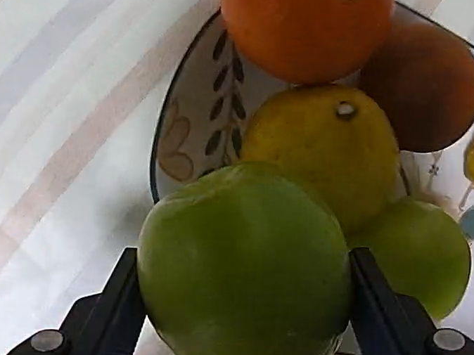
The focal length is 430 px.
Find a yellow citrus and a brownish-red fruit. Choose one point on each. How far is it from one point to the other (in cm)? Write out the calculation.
Yellow citrus: at (323, 151), depth ~ 13.3 cm
Brownish-red fruit: at (427, 86), depth ~ 15.0 cm
Offset in the image plane ~ 5.0 cm
Depth offset = 15.0 - 13.3 = 1.7 cm
Total distance = sqrt(offset in the image plane**2 + depth offset**2) = sqrt(5.0**2 + 1.7**2) = 5.3 cm
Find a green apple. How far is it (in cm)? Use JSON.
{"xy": [245, 276], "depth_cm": 8.7}
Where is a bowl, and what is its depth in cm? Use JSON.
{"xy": [202, 86], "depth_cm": 16.7}
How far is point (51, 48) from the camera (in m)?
0.175
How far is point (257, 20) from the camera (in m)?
0.132
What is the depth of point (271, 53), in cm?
13.9
